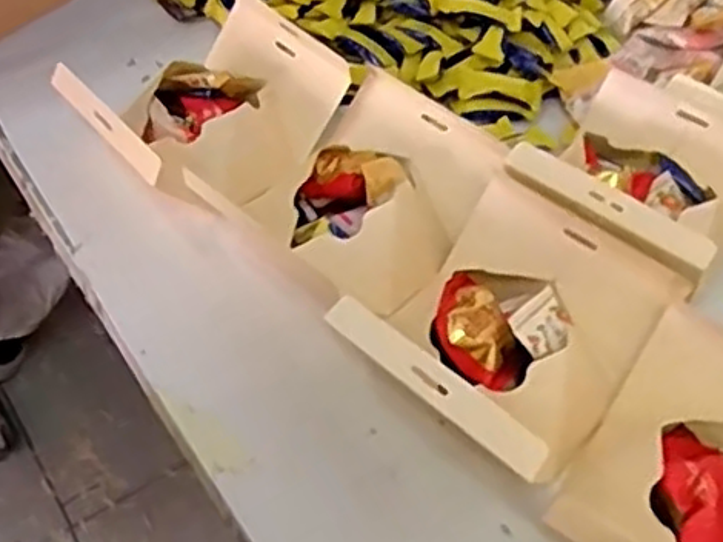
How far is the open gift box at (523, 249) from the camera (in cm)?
48.8
